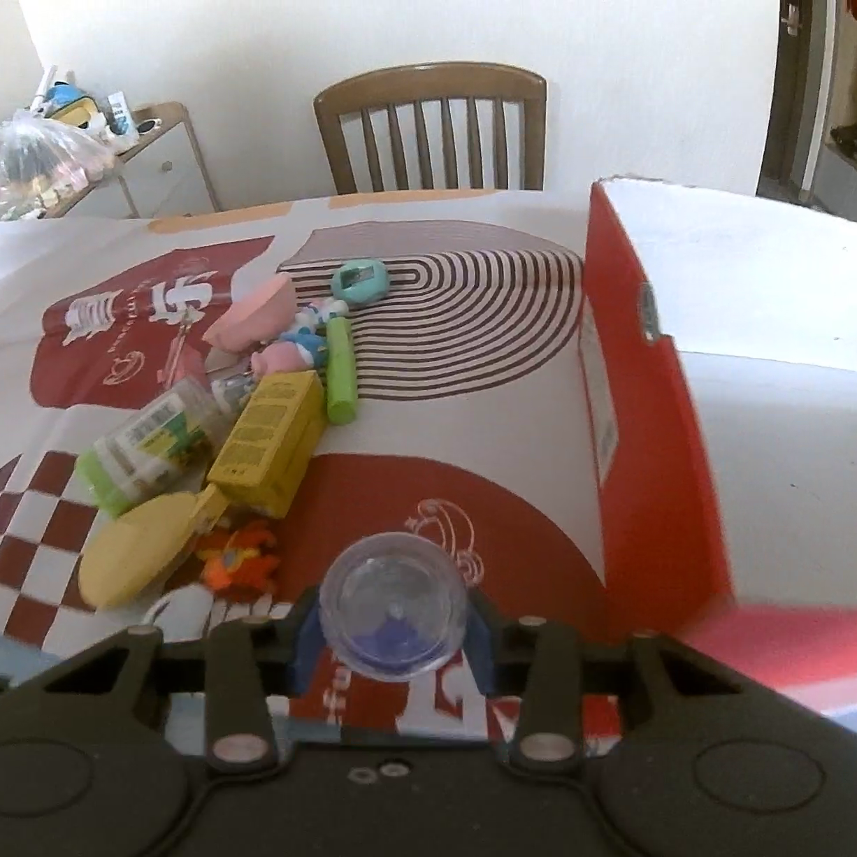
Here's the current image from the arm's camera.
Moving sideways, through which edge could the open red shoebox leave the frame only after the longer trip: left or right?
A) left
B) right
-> A)
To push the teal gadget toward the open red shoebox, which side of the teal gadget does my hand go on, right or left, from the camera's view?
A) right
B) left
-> B)
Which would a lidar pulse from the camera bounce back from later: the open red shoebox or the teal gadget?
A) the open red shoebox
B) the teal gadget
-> B)
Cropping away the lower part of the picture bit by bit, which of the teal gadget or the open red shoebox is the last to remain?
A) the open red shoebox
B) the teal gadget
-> B)
